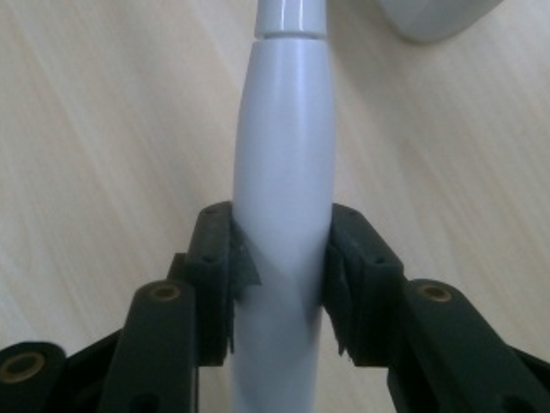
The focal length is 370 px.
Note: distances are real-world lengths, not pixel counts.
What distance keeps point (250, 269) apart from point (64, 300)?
0.418 feet

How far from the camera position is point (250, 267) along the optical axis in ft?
0.281

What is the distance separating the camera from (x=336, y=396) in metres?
0.187

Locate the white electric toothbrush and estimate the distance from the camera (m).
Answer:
[282,172], 0.083 m

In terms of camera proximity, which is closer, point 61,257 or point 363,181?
point 61,257

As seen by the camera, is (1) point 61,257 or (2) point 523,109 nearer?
(1) point 61,257

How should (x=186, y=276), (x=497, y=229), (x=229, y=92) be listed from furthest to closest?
1. (x=497, y=229)
2. (x=229, y=92)
3. (x=186, y=276)

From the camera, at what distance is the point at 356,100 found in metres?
0.203

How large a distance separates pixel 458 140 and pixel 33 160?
219mm

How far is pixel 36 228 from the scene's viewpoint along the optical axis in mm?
168

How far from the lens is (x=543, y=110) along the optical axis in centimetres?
22.3

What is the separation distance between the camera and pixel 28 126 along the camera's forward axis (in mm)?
171

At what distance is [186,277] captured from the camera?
71 millimetres

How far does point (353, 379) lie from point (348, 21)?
7.36 inches

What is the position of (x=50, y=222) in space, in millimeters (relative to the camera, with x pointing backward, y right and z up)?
(-169, -107, -8)

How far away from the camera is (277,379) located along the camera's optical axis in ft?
0.305

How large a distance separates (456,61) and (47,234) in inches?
9.18

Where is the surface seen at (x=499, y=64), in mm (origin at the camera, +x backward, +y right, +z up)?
(-220, 125, 80)
